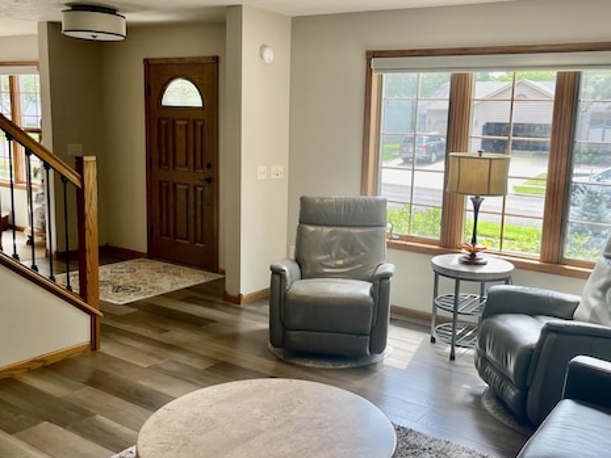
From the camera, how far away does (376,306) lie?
386cm

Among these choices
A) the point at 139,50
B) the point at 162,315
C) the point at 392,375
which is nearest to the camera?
the point at 392,375

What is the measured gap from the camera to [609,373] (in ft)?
7.50

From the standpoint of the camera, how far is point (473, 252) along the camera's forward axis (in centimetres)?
403

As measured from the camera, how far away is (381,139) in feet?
16.1

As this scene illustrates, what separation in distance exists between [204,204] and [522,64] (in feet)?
10.8

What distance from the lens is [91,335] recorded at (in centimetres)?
408

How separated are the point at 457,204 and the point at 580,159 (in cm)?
94

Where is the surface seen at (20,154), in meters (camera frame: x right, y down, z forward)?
(-3.59, -0.95, 8.00)

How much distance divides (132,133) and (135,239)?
44.9 inches

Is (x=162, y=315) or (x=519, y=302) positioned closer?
(x=519, y=302)

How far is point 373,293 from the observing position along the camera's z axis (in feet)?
12.7

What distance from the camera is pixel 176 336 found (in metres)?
4.37

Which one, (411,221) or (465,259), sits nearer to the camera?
(465,259)

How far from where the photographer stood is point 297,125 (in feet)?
17.3

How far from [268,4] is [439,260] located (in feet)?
7.63

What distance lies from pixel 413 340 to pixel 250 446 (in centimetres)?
250

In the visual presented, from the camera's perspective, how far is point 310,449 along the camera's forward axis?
201 centimetres

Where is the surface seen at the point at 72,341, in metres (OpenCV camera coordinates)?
(-1.47, 0.72, 3.99)

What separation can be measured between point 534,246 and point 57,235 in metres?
4.76

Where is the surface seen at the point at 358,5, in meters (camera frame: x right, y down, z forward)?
(0.39, -1.66, 4.53)

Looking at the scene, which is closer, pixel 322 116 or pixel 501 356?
pixel 501 356

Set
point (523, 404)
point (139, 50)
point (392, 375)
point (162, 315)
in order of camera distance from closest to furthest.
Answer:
1. point (523, 404)
2. point (392, 375)
3. point (162, 315)
4. point (139, 50)
